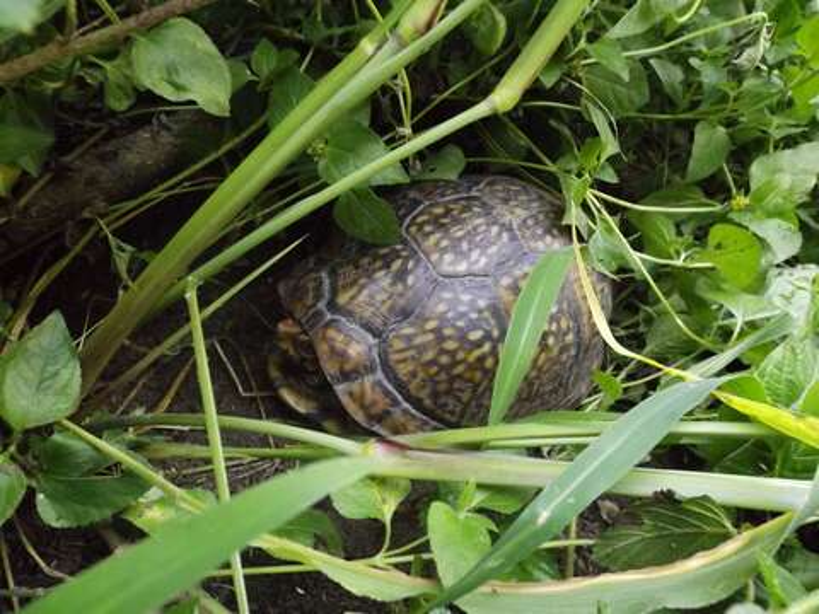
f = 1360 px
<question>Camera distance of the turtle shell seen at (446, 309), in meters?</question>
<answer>0.633</answer>
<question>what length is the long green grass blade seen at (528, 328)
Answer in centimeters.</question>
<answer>6.4</answer>
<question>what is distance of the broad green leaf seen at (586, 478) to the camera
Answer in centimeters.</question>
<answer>42.4</answer>
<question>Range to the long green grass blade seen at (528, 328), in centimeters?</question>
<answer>46.8</answer>
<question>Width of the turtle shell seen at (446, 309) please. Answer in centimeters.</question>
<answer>11.5</answer>
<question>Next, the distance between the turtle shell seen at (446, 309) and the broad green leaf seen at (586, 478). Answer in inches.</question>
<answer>8.6</answer>
